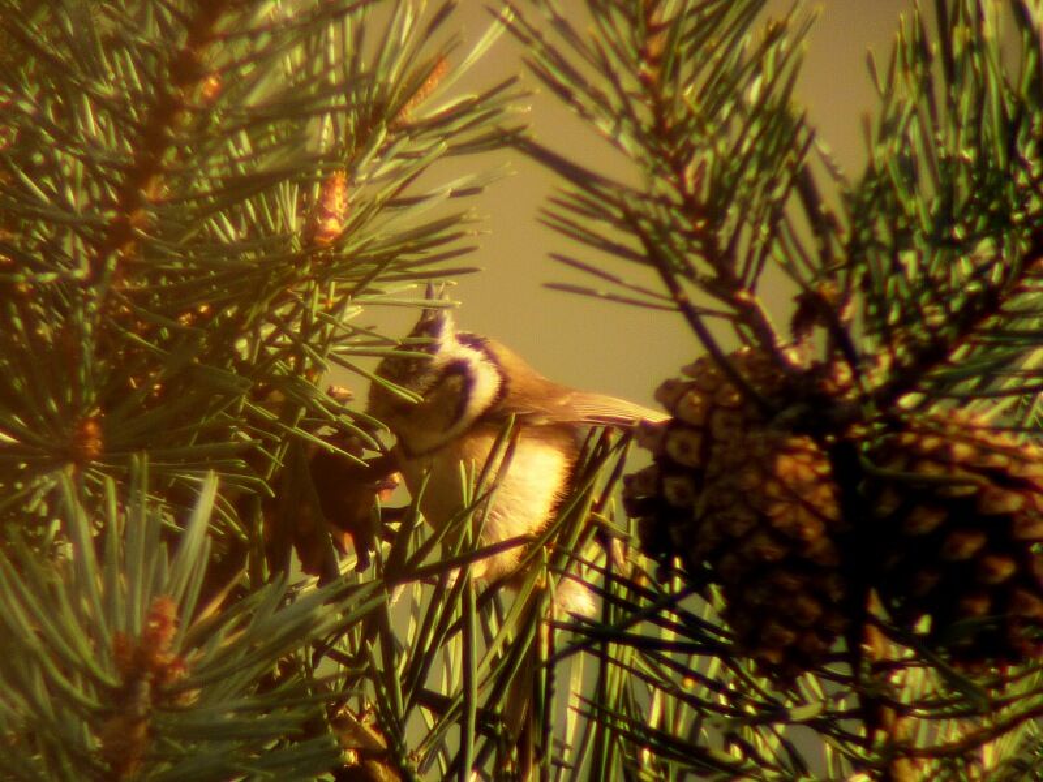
Q1. How far should the jaws open to grab the bird seen at <467, 429>?
A1. 1.6 inches

Q2. Say the depth of the bird seen at <467, 429>.
A2. 16.1 inches

